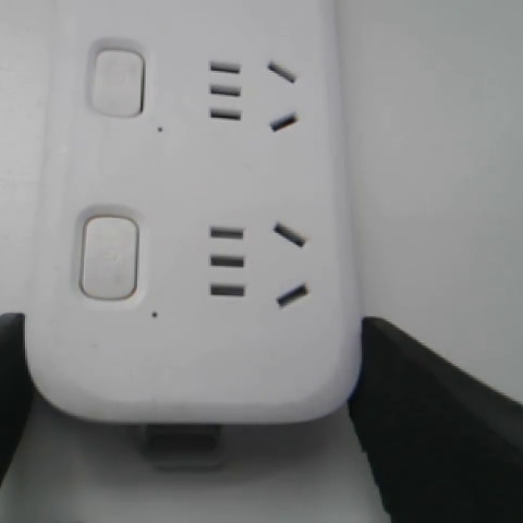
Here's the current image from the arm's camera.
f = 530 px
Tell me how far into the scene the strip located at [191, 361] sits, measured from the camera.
9.5 cm

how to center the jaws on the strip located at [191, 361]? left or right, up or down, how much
left by 0.1 cm, up by 1.8 cm

